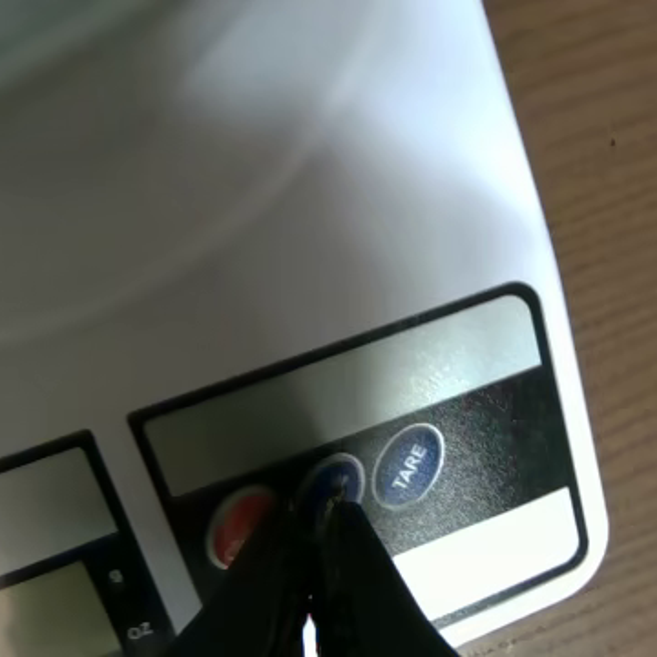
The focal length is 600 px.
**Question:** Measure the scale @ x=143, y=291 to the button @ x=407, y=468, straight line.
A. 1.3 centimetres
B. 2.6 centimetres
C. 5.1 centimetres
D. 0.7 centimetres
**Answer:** C.

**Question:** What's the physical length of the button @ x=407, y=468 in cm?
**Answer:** 1.5 centimetres

